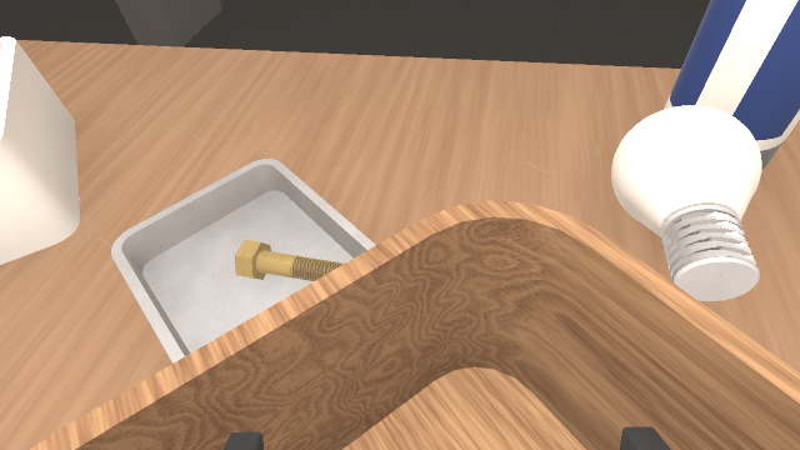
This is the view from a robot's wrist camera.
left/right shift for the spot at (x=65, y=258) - 17.1 cm left
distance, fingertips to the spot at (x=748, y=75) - 19.1 cm
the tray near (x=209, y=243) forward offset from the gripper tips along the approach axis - 12.8 cm
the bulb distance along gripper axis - 8.0 cm
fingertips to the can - 19.0 cm
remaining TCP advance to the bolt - 10.1 cm
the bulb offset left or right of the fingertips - 10.0 cm right
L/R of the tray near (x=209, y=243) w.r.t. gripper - left
